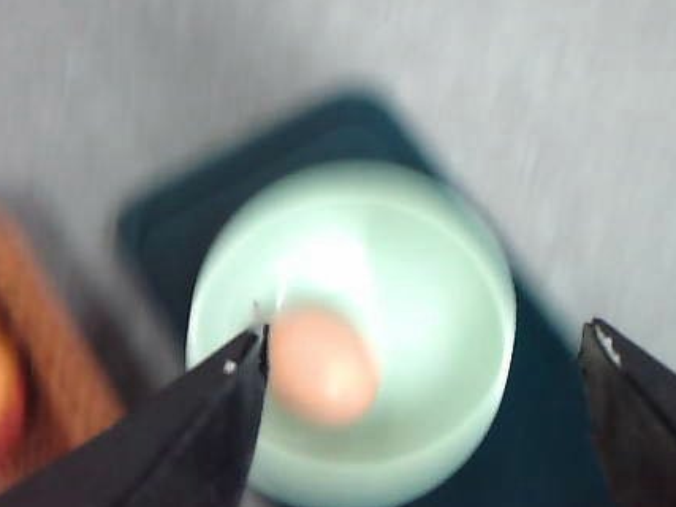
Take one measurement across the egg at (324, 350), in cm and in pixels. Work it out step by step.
Actual span ≈ 5.6 cm
Edge pixels: (324, 309), (324, 425)
Apparent span = 425 - 309 = 116 px
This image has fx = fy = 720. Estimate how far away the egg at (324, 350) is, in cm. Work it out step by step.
Depth = focal length * actual span / apparent span = 720 * 5.6 / 116 = 34.8 cm
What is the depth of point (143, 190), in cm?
37.4
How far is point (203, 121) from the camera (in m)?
0.398
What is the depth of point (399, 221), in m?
0.349
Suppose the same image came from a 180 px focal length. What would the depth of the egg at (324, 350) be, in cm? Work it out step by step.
Depth = focal length * actual span / apparent span = 180 * 5.6 / 116 = 8.7 cm
